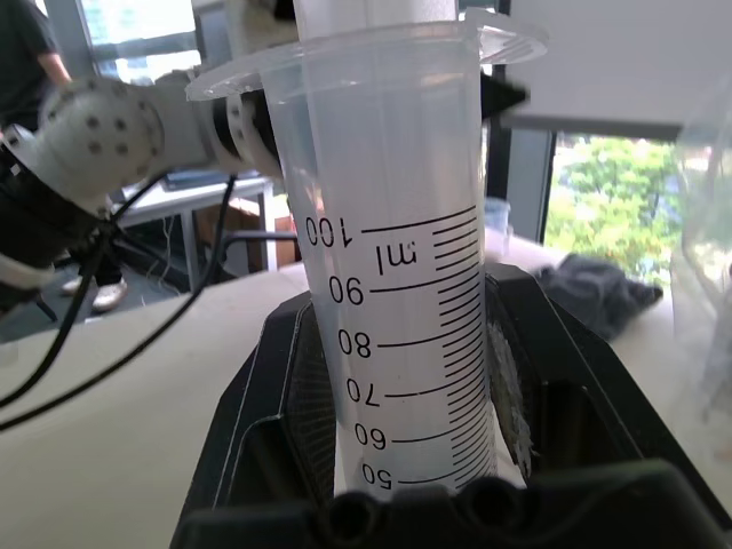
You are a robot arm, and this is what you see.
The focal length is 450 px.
The straight-line distance between the surface at (471, 319) and the syringe at (399, 285) is 0.6 inches.
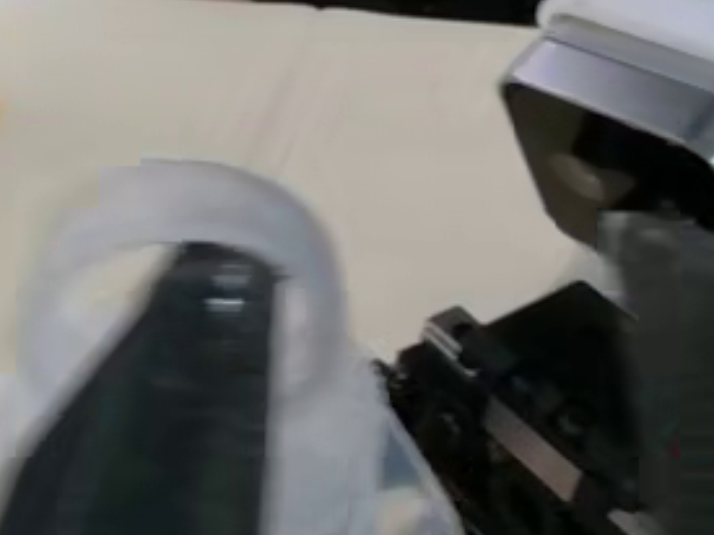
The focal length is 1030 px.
The straight-line distance between the surface at (209, 125) and the surface at (595, 289) is 14.5 inches.
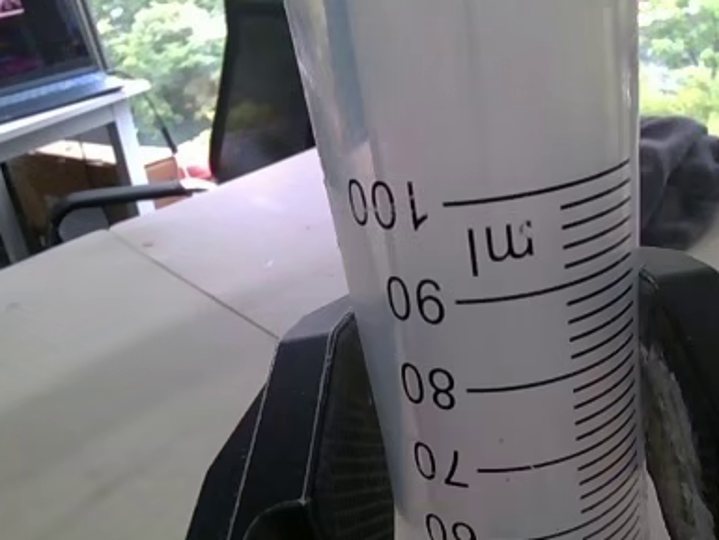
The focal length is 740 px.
The straight-line distance between the surface at (514, 4) and the syringe at (482, 238) is 0.9 inches.
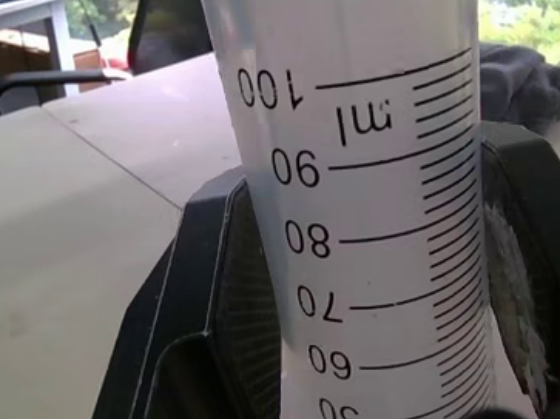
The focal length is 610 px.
The straight-line distance between the surface at (539, 387) and the syringe at (354, 134) is 1.4 inches.
